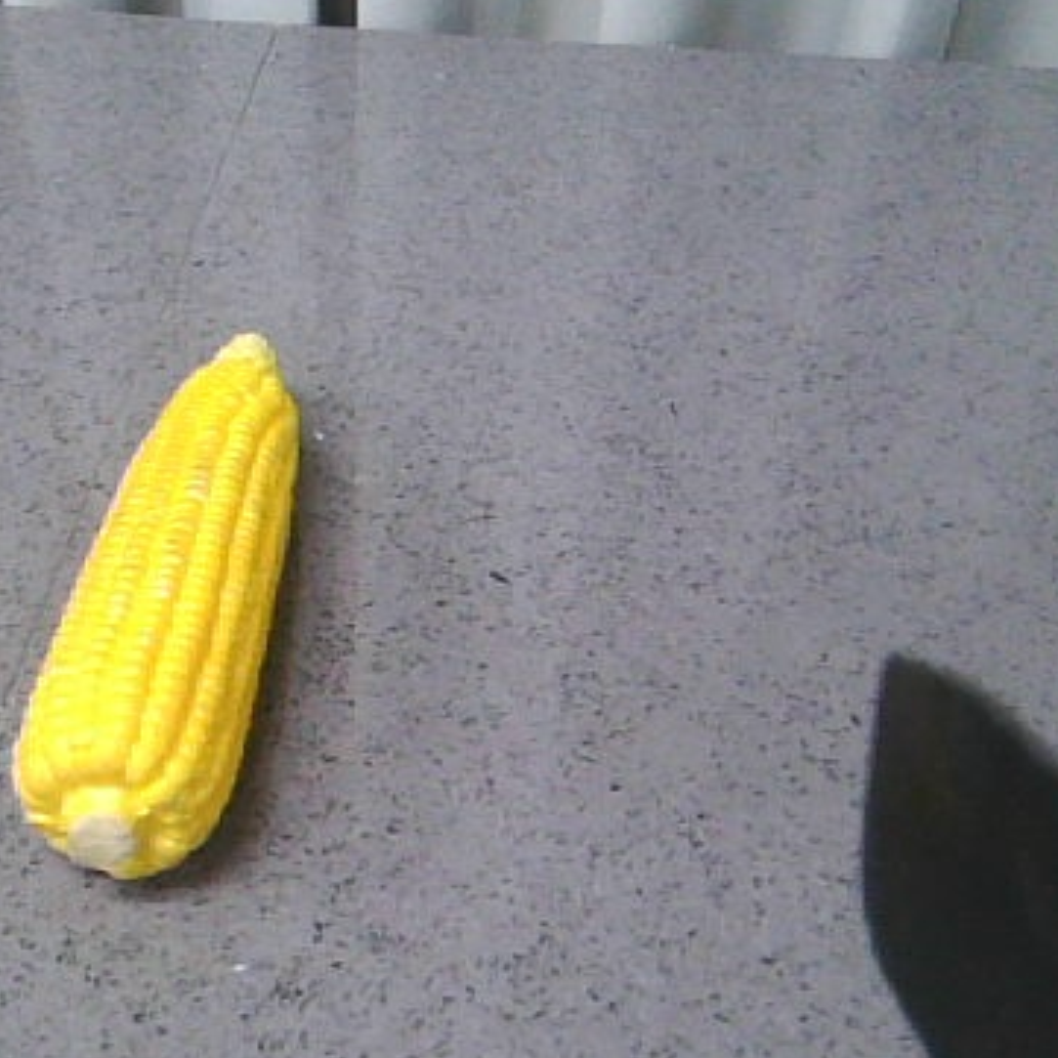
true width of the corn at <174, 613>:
0.05 m
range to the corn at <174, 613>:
0.33 m
